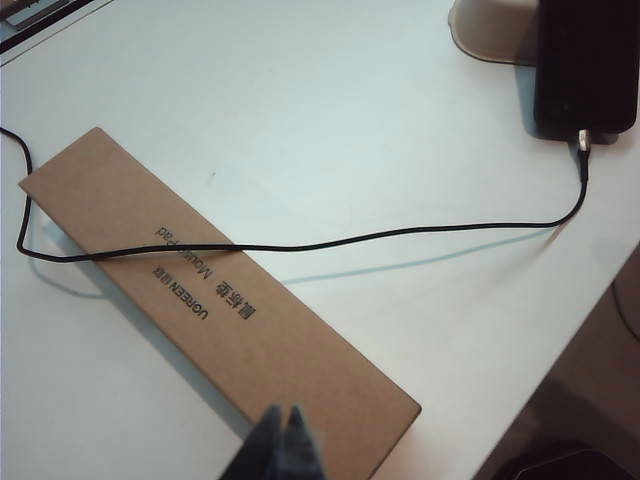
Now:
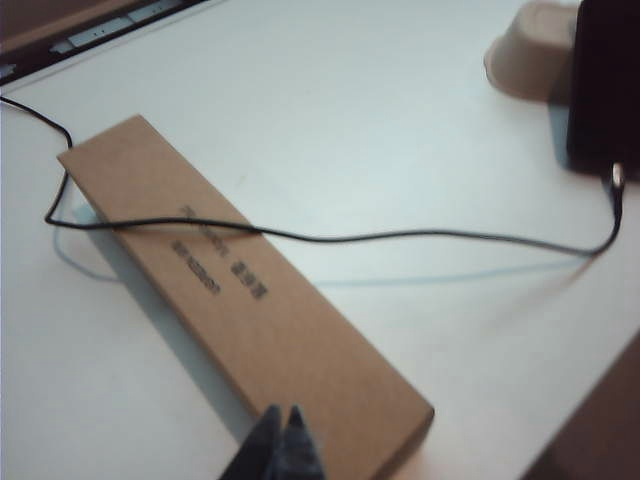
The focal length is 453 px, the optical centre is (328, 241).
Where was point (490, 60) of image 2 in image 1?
[454, 20]
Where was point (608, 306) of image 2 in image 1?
[576, 275]
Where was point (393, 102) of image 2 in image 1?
[358, 75]
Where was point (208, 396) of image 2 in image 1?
[209, 404]
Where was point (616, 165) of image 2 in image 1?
[582, 132]
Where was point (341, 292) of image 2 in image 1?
[325, 287]
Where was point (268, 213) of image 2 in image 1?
[244, 211]
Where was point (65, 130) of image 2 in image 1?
[21, 138]
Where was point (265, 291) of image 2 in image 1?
[252, 310]
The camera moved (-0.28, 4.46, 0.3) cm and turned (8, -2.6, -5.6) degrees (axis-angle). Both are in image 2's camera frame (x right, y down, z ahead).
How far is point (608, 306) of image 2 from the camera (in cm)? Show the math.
Same point in image 1: (576, 275)
Lens distortion: small
Corrected for the turn = (576, 275) rotated by (-8, 2.6, 5.6) degrees = (602, 368)
Parallax in y = 368 - 306 = 62 px
Pixels from centre = 368 - 241 = 127 px
Depth = (focal length · move down - pixels from centre · move ahead) / parallax = (453 · 4.46 - 127 · 0.3) / 62 = (2020.38 - 38.1) / 62 = 1982.28 / 62 = 32.0 cm
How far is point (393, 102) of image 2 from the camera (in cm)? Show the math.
Same point in image 1: (358, 75)
Lens distortion: small
Corrected for the turn = (358, 75) rotated by (-8, 2.6, 5.6) degrees = (390, 148)
Parallax in y = 148 - 102 = 46 px
Pixels from centre = 148 - 241 = -93 px
Depth = (focal length · move down - pixels from centre · move ahead) / parallax = (453 · 4.46 - (-93) · 0.3) / 46 = (2020.38 - (-27.9)) / 46 = 2048.28 / 46 = 44.5 cm
